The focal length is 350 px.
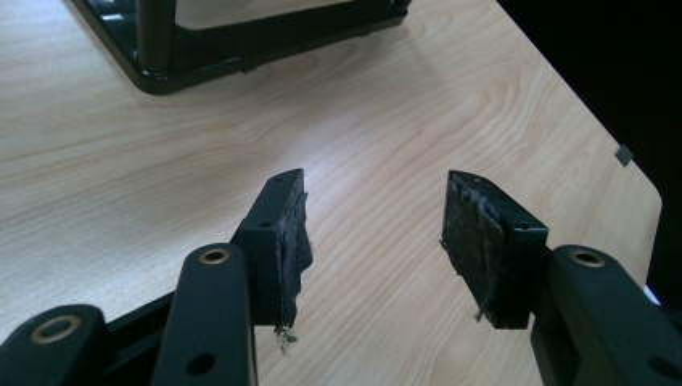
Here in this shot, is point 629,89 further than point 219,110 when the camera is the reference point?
Yes

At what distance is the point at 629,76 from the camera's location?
0.615 meters

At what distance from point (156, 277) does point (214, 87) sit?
11.9 cm

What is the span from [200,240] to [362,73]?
19.1 cm

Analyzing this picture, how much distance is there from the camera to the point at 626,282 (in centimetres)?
6.2

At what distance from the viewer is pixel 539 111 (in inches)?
16.19

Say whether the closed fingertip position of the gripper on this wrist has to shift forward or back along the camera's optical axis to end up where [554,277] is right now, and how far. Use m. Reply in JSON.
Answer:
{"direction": "back", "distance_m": 0.043}

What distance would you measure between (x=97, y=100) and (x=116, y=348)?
0.163 meters

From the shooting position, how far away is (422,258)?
0.233 meters

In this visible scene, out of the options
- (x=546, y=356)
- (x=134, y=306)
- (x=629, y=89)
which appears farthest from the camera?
(x=629, y=89)

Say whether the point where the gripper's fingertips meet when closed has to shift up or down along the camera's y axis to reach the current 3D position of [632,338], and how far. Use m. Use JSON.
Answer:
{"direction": "down", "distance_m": 0.019}

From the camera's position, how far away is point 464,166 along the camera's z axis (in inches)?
11.69

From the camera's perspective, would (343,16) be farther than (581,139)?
No

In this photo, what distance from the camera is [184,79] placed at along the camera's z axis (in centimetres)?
19.9

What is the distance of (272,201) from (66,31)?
0.188 meters

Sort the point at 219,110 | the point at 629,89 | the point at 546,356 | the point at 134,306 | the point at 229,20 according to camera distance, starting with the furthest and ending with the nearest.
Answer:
1. the point at 629,89
2. the point at 229,20
3. the point at 219,110
4. the point at 134,306
5. the point at 546,356

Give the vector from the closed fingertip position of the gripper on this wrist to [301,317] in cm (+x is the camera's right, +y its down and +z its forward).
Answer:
(-3.0, 6.2, 6.8)

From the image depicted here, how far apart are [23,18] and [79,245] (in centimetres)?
12.8

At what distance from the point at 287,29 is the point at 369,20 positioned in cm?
9.1

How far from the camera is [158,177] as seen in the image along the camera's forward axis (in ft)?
0.577

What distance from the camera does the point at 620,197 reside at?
412 millimetres

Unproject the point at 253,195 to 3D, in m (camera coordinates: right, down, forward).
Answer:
(-0.049, 0.001, 0.196)

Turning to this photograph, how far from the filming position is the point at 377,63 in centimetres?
30.4

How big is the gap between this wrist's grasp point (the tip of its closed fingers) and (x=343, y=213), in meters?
0.108

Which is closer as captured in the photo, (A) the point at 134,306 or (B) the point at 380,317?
(A) the point at 134,306

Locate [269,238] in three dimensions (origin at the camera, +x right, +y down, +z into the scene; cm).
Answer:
(-1.5, 1.0, 7.5)

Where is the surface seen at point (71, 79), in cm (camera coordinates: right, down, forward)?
(-13.8, -5.8, 17.7)
